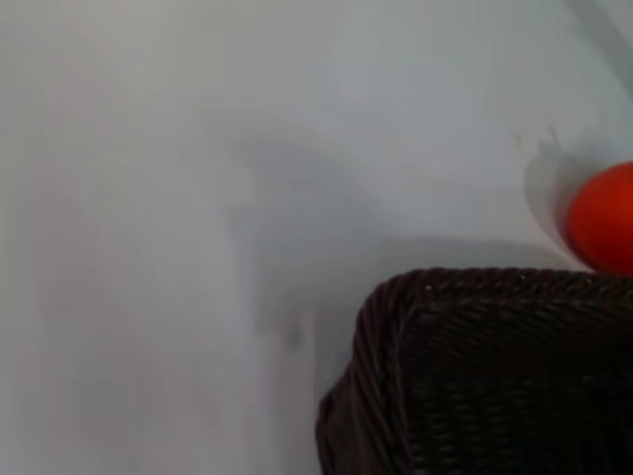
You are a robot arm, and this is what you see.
[request] How far does the orange seen at (605, 220) lie from the point of view of this shot?
(A) 394 mm (B) 847 mm
[reply] A
[request] Depth of the basket seen at (475, 376) from the viewer?
(A) 688 mm (B) 318 mm
[reply] B
[request] between the surface at (409, 198) and the surface at (154, 340) which is further from camera
(A) the surface at (409, 198) (B) the surface at (154, 340)
[reply] A
[request] What is the depth value of the surface at (598, 197)?
(A) 282 mm (B) 578 mm (C) 404 mm (D) 197 mm
[reply] C
[request] Could you estimate how far the surface at (400, 76) is from the camera?
(A) 264 mm (B) 433 mm
[reply] B
[request] What's the spatial distance between the orange seen at (605, 220) and the basket seen at (475, 376)?
(A) 110 mm (B) 79 mm (C) 155 mm
[reply] C
[request] I need to know: is the surface at (32, 86) nearer the camera than the surface at (460, 106) is?
(A) No (B) Yes
[reply] B
[request] Say whether the surface at (346, 316) is located less than 500 mm from the camera that shot this.
(A) No (B) Yes
[reply] B
